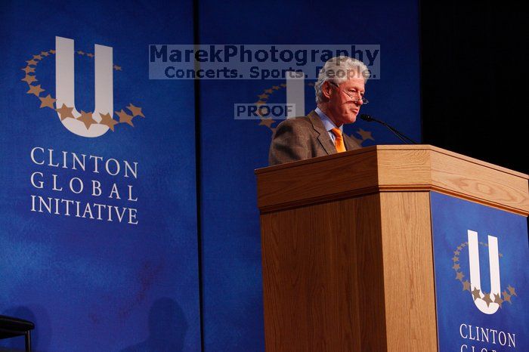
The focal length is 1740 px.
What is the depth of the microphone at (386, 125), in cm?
692.6
